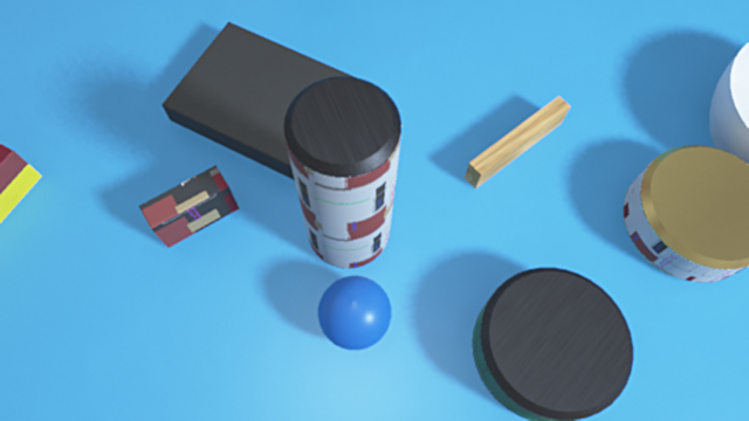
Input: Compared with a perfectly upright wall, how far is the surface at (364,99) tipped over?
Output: about 90°
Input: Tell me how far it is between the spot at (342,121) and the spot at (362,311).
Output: about 112 mm
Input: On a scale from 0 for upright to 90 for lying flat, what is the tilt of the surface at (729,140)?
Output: about 12°
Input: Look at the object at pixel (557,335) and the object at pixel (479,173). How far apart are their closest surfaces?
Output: about 70 mm
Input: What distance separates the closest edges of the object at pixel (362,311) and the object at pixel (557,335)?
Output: about 50 mm
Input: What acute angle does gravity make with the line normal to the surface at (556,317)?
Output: about 0°
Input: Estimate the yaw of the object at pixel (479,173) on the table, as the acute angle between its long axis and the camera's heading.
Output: about 48°
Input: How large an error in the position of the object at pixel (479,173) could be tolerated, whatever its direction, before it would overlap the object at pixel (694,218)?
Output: about 64 mm
